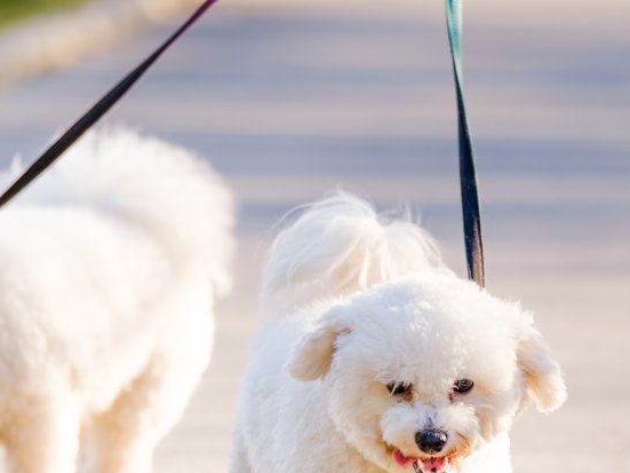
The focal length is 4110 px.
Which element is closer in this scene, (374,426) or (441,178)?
(374,426)

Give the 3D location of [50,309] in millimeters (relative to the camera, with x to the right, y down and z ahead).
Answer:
(-518, 144, 8062)

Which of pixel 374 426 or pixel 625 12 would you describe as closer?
pixel 374 426

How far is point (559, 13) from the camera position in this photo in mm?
31014

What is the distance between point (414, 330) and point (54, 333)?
215 centimetres

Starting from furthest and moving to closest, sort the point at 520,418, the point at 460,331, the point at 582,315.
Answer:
the point at 582,315
the point at 520,418
the point at 460,331

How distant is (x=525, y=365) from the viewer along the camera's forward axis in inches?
245

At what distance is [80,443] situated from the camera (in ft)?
29.7

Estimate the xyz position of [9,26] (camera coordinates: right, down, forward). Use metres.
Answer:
(-1.84, -1.26, 24.74)

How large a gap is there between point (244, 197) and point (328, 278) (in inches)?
355

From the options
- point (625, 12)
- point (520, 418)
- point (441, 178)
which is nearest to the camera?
point (520, 418)

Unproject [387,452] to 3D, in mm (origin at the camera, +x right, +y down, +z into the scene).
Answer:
(107, 322, 6112)

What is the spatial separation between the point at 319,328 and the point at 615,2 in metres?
26.7

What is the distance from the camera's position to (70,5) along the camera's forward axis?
27.4m

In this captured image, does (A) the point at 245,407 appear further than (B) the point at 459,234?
No

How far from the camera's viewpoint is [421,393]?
600 centimetres

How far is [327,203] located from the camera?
7.08 meters

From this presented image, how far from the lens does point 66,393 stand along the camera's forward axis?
813 centimetres

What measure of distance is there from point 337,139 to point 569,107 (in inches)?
115

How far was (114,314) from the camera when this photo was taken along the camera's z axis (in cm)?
834

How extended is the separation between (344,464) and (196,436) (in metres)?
3.60

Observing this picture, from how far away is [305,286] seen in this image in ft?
23.1

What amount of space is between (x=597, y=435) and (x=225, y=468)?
1069 mm
